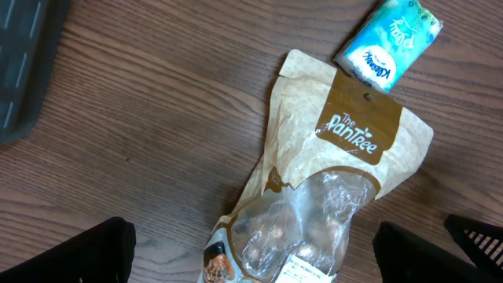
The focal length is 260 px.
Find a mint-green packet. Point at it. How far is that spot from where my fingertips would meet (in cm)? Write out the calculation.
Where the fingertips would meet: at (249, 232), depth ≈ 9.5 cm
Mint-green packet: at (398, 32), depth ≈ 20.7 cm
Ahead = object depth - fingertip depth = 20.7 - 9.5 = 11.2 cm
Right of the fingertips ≈ 12.1 cm
Down from the fingertips ≈ -12.3 cm
Total distance = sqrt(ahead^2 + right^2 + down^2) = sqrt(11.2^2 + 12.1^2 + (-12.3)^2) = 20.6 cm
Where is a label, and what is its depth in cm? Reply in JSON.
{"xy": [358, 122], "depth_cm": 20.4}
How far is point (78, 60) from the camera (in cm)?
22.4
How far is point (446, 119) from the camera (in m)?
0.25
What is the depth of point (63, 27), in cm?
22.0
